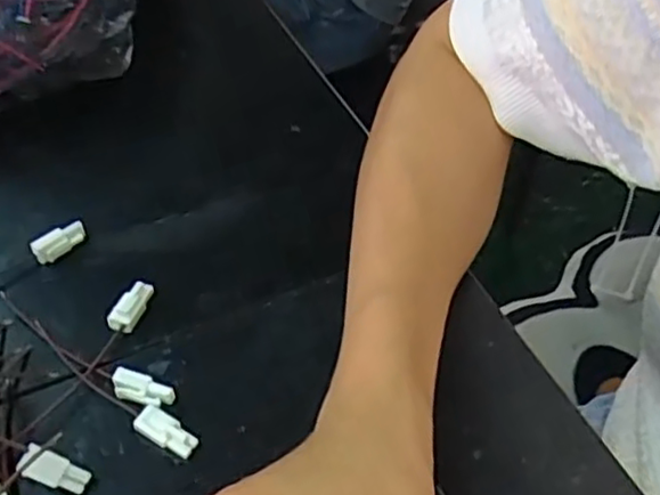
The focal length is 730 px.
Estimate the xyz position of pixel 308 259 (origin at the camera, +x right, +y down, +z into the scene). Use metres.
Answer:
(-0.010, 0.006, 0.351)

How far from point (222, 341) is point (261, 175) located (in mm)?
106

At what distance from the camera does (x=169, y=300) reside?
0.335 metres

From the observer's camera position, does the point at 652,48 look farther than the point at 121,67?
No

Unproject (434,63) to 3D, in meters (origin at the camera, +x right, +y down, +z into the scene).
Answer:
(0.051, -0.089, 0.356)

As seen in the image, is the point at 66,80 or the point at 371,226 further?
the point at 66,80

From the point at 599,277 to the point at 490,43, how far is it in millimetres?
376

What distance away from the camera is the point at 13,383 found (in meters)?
0.306

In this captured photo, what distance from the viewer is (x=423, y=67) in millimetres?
357

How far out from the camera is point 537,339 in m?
0.628

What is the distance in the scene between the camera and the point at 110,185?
1.293 feet

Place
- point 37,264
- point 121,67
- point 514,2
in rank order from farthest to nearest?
point 121,67 → point 37,264 → point 514,2

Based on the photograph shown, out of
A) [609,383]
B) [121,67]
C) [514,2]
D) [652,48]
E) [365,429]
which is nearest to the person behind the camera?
[365,429]

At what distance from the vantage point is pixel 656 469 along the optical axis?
36.5cm

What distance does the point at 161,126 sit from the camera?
0.445 m

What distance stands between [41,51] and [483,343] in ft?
0.911

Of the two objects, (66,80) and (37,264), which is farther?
(66,80)

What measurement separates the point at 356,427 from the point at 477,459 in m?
0.080

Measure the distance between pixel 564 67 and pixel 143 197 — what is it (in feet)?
0.702

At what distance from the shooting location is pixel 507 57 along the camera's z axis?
0.324 meters

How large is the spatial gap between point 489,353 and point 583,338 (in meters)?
0.335

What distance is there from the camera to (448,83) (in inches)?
13.88

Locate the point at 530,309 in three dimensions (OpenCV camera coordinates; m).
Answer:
(0.180, 0.056, 0.658)
